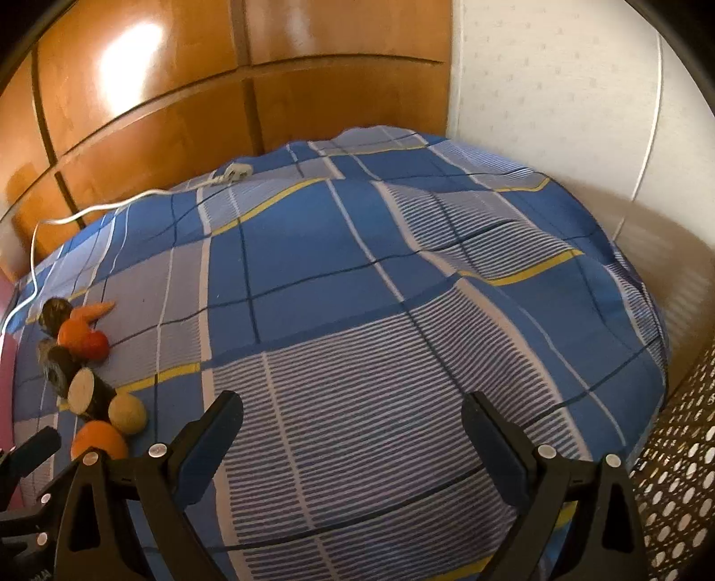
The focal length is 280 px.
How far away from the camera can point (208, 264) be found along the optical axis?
216 millimetres

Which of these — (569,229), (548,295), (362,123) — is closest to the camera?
(548,295)

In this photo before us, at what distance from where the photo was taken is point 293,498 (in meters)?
0.102

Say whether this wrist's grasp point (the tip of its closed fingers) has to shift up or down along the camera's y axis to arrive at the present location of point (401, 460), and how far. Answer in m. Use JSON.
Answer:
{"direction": "down", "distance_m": 0.033}

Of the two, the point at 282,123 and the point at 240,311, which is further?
the point at 282,123

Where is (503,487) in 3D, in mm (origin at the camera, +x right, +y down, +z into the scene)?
(48, 55, 64)

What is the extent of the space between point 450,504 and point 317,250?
0.648 ft

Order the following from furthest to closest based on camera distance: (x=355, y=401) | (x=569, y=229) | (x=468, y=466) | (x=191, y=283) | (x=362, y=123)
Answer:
1. (x=362, y=123)
2. (x=569, y=229)
3. (x=191, y=283)
4. (x=355, y=401)
5. (x=468, y=466)

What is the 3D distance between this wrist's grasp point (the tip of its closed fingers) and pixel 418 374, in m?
0.040

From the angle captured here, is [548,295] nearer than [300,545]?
No

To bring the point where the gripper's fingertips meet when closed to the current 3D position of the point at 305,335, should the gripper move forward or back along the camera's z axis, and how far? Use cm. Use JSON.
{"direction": "forward", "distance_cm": 3.7}

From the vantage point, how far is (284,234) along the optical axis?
0.235 m

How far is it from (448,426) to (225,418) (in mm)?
103

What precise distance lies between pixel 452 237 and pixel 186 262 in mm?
240

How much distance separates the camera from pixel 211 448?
0.248ft

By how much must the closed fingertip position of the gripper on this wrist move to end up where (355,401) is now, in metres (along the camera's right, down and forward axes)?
(0.001, 0.010, 0.008)

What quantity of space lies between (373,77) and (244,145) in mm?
261

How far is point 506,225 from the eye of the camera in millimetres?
195

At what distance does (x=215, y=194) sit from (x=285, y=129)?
0.234 m

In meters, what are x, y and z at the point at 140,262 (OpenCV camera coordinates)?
(-0.227, -0.053, 0.229)

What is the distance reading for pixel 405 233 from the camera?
224mm

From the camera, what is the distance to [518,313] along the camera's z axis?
0.490ft

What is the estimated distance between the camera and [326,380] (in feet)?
0.479

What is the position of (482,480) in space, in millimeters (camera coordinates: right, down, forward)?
(60, 78, 99)

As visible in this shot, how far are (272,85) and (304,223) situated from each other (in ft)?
1.024

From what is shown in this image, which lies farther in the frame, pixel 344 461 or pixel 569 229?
pixel 569 229

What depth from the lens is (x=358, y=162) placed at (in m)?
0.342
